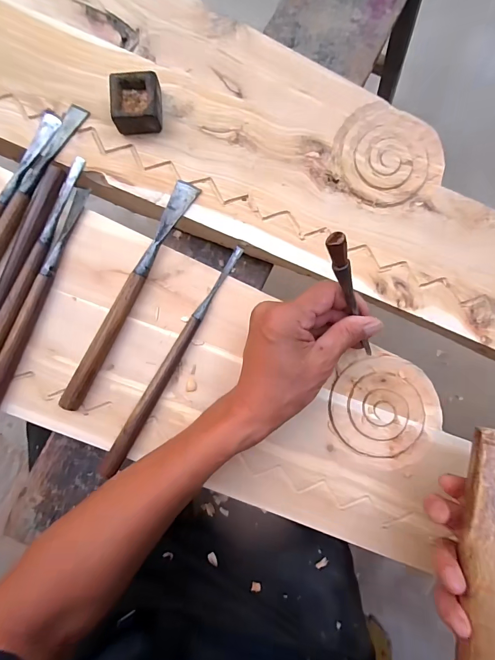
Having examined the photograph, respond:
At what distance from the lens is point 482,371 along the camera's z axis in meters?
0.920

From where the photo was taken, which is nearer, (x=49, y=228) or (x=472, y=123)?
(x=49, y=228)

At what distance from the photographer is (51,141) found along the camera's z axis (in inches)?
14.69

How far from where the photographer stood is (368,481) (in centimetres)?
35.1

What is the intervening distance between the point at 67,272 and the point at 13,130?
0.160 metres

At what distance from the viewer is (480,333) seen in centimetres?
35.9

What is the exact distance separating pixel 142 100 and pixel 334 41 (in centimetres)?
27.2

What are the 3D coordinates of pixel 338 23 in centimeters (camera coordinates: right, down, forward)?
(11.6, -39.0, 45.9)

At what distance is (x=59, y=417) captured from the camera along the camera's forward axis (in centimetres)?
35.6

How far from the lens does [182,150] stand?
1.227ft

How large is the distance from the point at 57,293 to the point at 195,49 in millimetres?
295

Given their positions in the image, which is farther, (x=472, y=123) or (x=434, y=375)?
(x=472, y=123)

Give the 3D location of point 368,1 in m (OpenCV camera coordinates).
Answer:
(0.154, -0.418, 0.459)

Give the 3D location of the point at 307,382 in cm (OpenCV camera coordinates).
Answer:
(4.7, 4.1, 28.2)

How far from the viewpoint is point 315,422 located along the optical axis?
35.5 cm

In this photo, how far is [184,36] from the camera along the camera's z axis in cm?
38.2

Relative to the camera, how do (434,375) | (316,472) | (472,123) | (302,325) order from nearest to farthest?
(302,325), (316,472), (434,375), (472,123)

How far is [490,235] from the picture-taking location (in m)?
0.365

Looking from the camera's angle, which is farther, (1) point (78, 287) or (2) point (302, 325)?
(1) point (78, 287)

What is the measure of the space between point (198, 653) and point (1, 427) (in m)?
0.834

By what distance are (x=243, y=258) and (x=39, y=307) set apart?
0.743 feet

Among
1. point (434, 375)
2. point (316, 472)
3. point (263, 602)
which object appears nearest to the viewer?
point (316, 472)

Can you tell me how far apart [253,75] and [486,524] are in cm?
45.4
